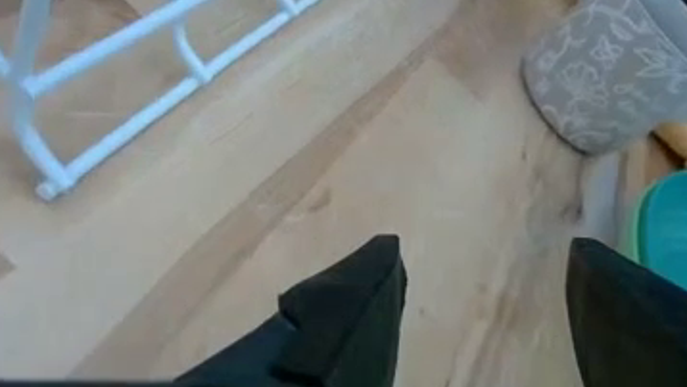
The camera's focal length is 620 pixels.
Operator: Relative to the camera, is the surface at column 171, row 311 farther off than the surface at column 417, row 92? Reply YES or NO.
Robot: NO
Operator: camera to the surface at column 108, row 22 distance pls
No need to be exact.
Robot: About 0.24 metres
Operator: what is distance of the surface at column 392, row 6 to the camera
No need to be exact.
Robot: About 0.35 metres
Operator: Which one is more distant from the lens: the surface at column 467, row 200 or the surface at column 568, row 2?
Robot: The surface at column 568, row 2
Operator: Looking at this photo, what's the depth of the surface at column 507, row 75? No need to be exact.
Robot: About 0.38 metres
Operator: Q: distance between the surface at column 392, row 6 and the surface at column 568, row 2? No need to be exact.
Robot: About 0.24 metres
